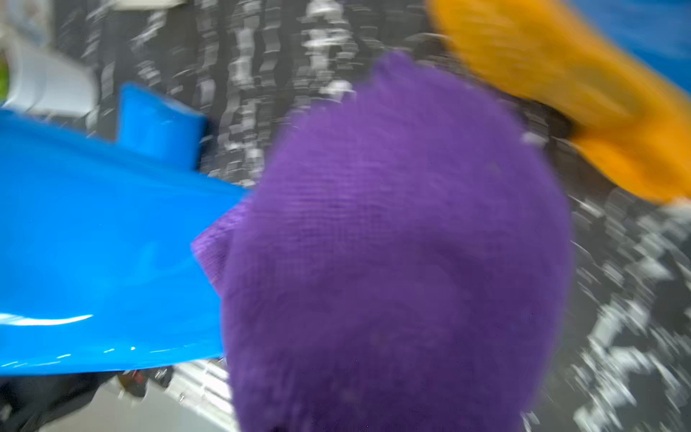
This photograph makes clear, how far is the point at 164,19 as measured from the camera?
0.338 metres

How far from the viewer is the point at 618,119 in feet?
0.558

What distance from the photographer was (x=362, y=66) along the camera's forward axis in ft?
0.856

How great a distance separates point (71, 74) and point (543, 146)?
2.028 feet

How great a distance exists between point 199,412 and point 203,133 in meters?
0.414

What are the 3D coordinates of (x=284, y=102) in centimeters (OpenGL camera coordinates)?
(-6.4, 13.0, -29.4)

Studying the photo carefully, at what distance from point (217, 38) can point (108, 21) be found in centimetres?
21.6

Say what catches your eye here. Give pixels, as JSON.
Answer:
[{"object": "bunched purple cloth", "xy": [392, 261]}]

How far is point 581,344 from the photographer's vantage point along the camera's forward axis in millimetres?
225

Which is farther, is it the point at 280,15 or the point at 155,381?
the point at 155,381

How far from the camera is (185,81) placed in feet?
1.105

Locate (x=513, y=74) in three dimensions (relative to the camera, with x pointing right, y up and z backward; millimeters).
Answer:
(139, 104, -189)

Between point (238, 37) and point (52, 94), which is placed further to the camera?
point (52, 94)

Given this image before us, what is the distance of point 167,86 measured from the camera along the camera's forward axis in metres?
0.348

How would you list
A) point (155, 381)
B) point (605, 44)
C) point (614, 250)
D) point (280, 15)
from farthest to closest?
point (155, 381) → point (280, 15) → point (614, 250) → point (605, 44)

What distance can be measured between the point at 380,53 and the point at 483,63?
0.102 m

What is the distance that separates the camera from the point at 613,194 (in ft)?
0.679

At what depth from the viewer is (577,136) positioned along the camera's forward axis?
0.208 meters
